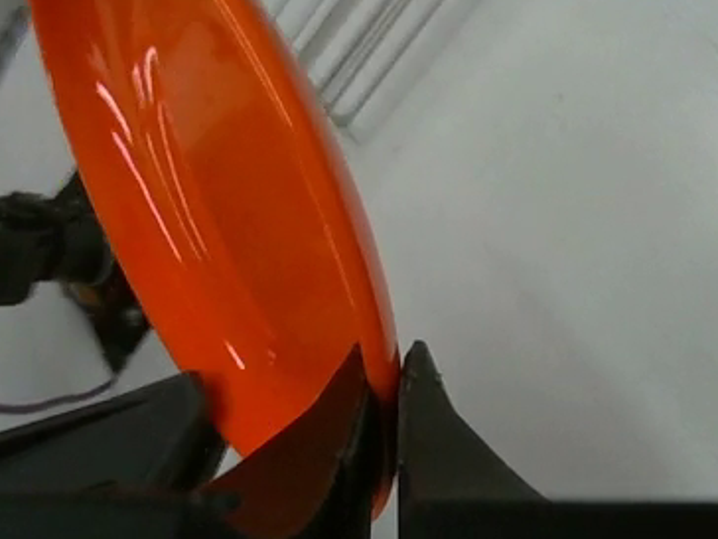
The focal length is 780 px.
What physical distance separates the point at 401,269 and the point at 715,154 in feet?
0.704

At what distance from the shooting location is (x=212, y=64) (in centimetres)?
17.6

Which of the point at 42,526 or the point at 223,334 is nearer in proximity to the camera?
the point at 42,526

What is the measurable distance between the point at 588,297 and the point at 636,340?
37mm

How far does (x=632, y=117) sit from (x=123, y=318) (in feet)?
1.551

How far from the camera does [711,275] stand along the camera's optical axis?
0.396 m

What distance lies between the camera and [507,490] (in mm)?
78

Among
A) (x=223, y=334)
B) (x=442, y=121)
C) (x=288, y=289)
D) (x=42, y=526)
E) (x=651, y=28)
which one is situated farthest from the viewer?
(x=442, y=121)

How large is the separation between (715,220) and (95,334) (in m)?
0.554

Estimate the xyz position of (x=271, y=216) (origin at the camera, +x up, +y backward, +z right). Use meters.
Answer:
(0.013, -0.186, -0.020)

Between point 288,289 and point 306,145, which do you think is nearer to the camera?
point 306,145

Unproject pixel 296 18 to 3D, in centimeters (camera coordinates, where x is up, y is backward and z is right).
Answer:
(19.5, -60.6, -4.7)

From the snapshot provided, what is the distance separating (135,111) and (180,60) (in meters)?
0.030

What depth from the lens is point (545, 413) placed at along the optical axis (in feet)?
1.478

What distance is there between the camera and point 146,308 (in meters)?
0.231

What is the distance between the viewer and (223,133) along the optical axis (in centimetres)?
18.5

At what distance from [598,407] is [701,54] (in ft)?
0.671

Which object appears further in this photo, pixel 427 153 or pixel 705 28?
pixel 427 153

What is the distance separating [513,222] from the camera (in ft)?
1.554

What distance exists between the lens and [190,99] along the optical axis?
0.624 ft

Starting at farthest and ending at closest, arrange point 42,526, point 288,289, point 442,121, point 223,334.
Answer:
point 442,121 > point 223,334 > point 288,289 > point 42,526

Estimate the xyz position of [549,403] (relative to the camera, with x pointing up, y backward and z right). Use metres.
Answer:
(-0.079, -0.450, 0.113)

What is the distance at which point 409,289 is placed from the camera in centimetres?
52.0
